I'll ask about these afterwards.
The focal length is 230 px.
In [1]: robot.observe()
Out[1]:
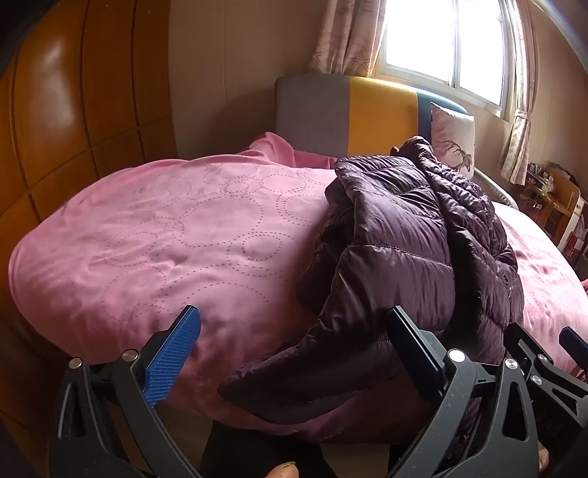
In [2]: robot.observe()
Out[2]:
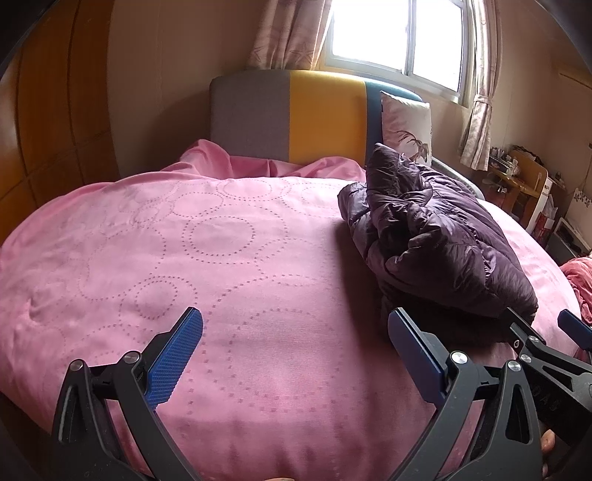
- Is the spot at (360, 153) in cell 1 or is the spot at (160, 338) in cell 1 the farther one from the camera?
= spot at (360, 153) in cell 1
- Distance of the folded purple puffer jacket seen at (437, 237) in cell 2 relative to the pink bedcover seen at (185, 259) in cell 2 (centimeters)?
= 29.5
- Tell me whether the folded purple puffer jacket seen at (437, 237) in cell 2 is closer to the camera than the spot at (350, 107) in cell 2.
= yes
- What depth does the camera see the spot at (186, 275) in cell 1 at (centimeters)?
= 25.7
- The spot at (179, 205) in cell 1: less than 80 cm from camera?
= yes
